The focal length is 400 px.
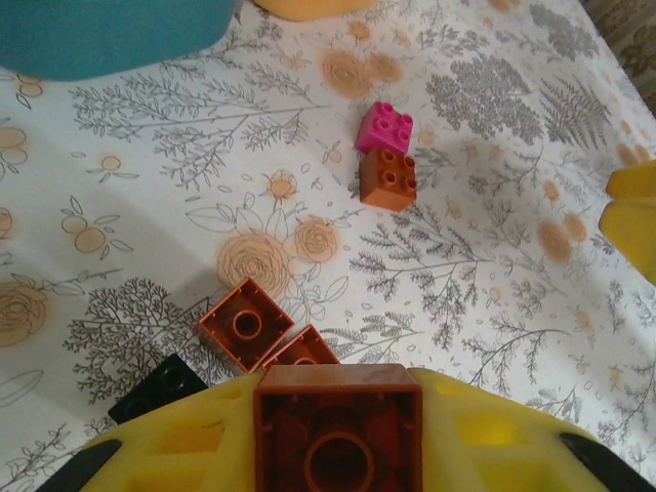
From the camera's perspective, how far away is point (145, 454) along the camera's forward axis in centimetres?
6.2

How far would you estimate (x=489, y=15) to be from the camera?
43.5 cm

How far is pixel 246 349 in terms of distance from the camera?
177 millimetres

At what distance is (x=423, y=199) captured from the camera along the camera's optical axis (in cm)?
28.7

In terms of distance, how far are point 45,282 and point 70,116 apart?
0.087 m

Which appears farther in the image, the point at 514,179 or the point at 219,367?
the point at 514,179

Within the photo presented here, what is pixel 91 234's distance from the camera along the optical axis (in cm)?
18.4

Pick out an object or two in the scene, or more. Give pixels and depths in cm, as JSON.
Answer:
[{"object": "pink lego", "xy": [385, 127], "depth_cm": 26.6}, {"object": "orange-red lego", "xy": [339, 425], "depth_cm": 7.6}]

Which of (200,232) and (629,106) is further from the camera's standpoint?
(629,106)

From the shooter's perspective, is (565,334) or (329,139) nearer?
(329,139)

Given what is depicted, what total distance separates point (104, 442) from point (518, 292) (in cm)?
28.9

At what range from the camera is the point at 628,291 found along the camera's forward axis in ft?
1.169

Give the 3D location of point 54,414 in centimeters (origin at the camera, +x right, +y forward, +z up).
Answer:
(-10.9, 15.5, -6.6)

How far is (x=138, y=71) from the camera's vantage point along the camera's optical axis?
0.740ft

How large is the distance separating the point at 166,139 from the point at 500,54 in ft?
1.184

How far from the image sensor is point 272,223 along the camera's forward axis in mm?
227

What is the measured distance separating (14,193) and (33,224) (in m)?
0.017

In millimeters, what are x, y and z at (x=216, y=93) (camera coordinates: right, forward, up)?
(-70, 243, 93)
